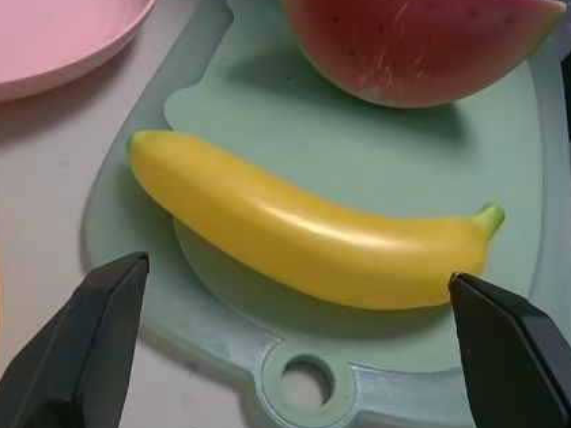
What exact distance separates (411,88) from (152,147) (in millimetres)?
143

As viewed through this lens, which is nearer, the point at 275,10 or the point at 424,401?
the point at 424,401

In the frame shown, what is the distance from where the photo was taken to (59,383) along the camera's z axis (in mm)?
77

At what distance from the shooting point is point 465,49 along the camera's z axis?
27.7 cm

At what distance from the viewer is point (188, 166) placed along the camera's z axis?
21.1 cm

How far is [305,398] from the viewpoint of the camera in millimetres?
197

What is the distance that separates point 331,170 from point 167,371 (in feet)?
0.413

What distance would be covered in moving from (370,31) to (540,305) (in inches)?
6.05

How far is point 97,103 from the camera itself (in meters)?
0.263

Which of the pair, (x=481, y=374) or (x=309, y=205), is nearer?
(x=481, y=374)

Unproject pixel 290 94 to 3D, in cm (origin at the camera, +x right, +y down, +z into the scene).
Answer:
(0.2, -6.3, 29.2)

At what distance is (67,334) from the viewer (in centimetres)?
8.7

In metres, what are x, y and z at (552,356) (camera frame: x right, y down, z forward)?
(0.045, 0.024, 0.090)

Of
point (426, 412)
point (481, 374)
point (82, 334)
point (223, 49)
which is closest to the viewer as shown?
point (82, 334)

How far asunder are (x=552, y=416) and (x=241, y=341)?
132mm

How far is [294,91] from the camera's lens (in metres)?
0.294

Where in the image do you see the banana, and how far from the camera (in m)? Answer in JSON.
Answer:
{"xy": [309, 231], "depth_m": 0.202}

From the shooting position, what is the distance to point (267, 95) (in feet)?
0.944
